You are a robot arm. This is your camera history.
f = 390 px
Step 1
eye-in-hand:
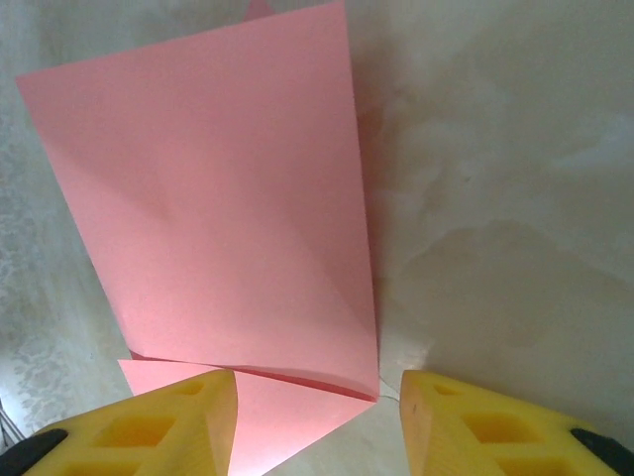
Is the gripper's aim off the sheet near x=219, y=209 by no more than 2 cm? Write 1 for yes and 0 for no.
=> 0
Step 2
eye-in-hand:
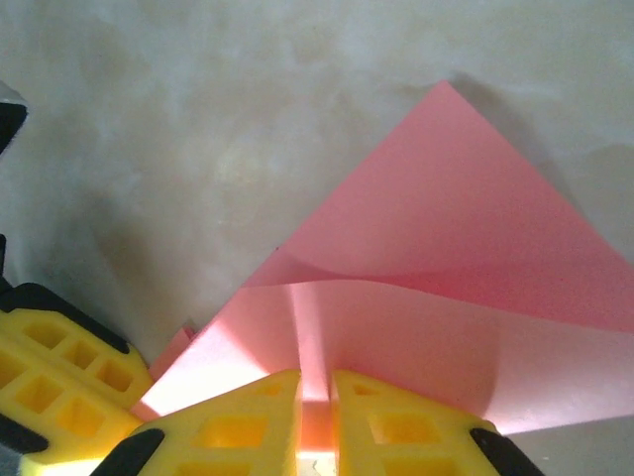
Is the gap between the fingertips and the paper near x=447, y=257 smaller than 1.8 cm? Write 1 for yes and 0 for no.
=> 0
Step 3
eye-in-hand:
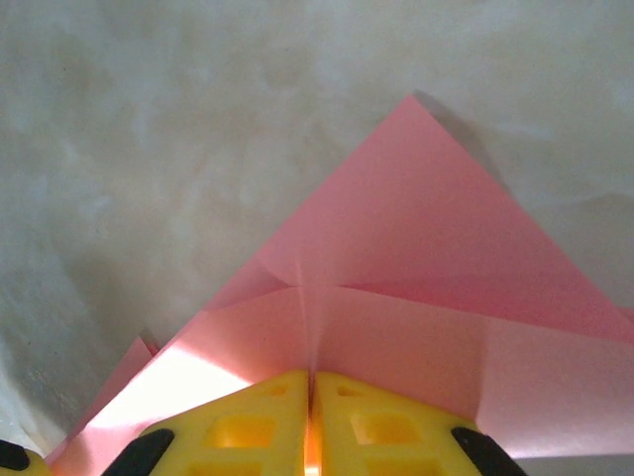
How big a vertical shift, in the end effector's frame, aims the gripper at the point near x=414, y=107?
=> Up 6.3 cm
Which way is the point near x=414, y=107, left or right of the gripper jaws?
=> Right
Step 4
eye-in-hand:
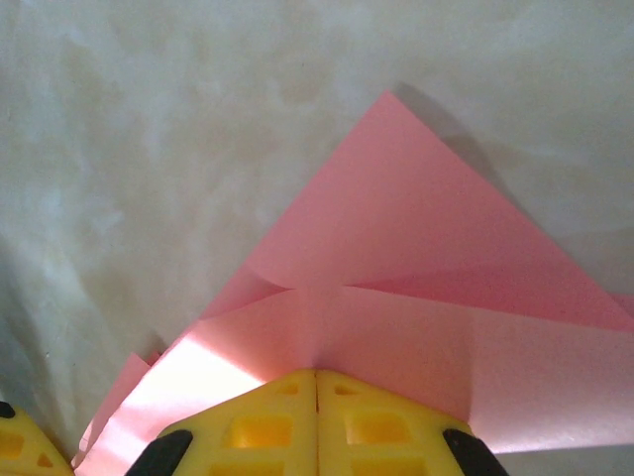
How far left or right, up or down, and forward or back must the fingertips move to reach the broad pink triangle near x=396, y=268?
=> Right 1.5 cm, up 3.3 cm, back 0.0 cm
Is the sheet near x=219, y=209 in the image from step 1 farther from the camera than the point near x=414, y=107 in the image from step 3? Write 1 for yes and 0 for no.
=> 1
